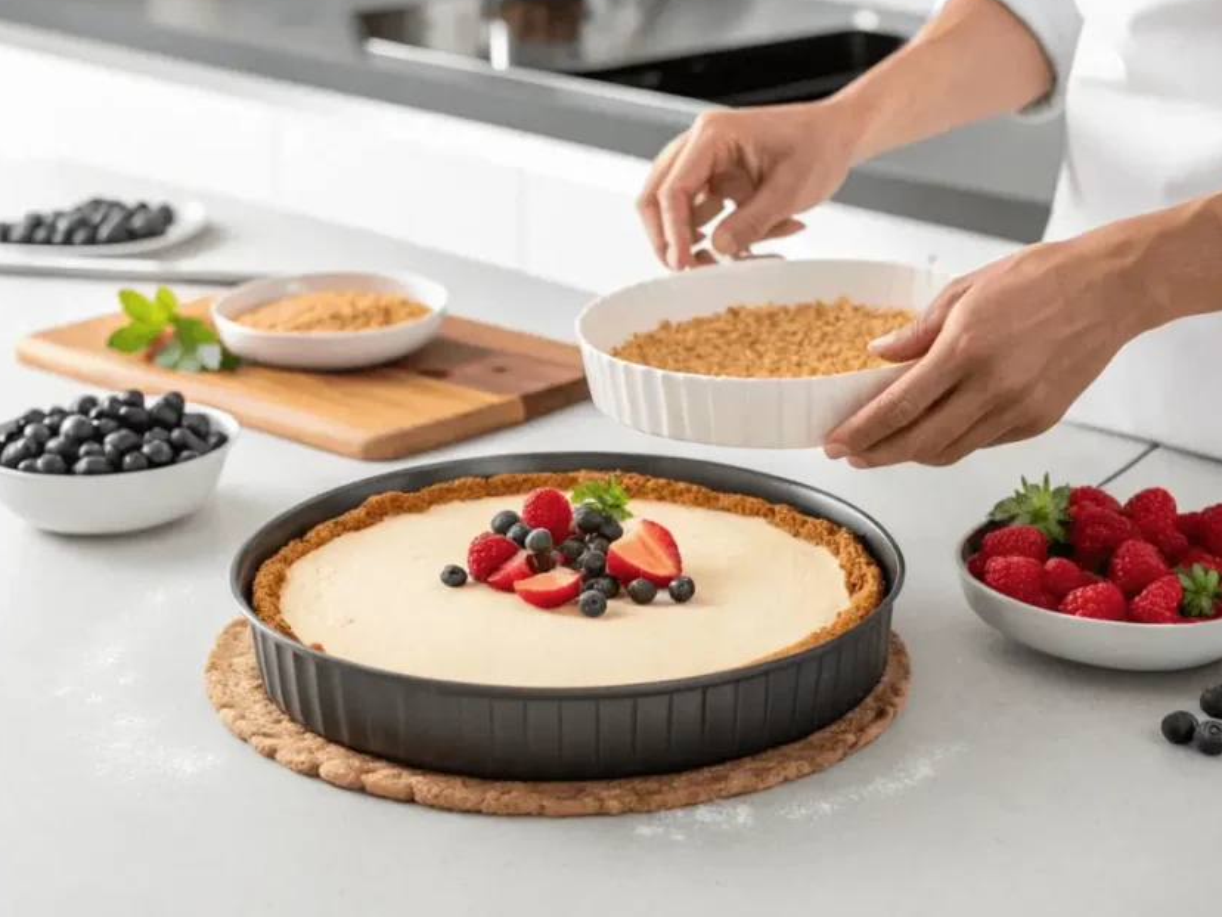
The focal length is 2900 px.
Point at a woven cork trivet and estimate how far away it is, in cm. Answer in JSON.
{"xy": [521, 795], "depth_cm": 117.3}
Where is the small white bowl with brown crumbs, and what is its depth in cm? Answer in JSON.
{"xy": [750, 347], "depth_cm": 138.7}
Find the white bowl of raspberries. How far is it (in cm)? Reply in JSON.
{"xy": [1120, 579], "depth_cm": 127.1}
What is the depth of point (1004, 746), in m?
1.230
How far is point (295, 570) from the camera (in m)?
1.300
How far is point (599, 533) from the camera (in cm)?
130.0
